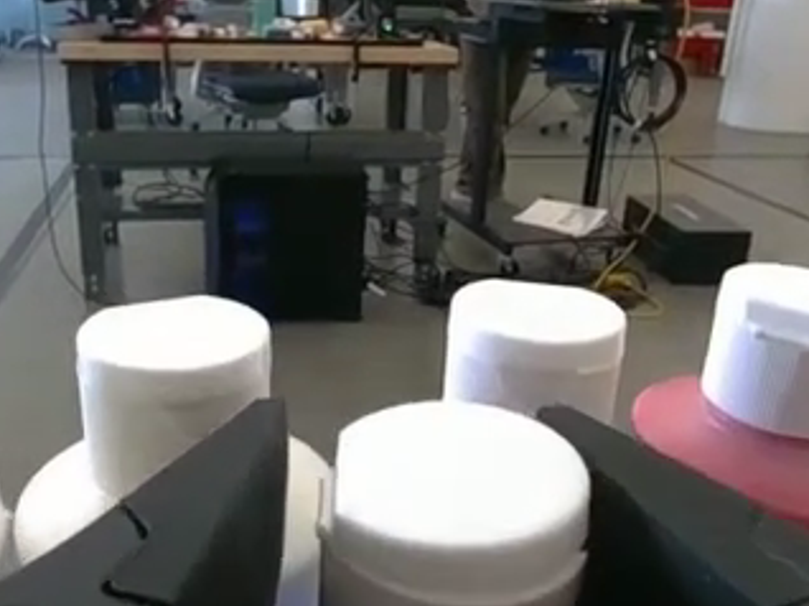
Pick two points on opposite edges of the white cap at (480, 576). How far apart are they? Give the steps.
Real size ≈ 2.5 cm
Edges: (320, 551), (576, 591)
Size in the image = √((576 − 320)² + (591 − 551)²) = 259 px
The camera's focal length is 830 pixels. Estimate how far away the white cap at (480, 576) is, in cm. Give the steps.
Depth = focal length × real size ÷ size in the image = 830 × 2.5 ÷ 259 = 8.0 cm
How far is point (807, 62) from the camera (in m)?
5.176
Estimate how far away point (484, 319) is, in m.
0.126
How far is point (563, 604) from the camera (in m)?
0.080
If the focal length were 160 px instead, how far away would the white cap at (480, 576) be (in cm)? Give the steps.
Depth = focal length × real size ÷ size in the image = 160 × 2.5 ÷ 259 = 1.5 cm
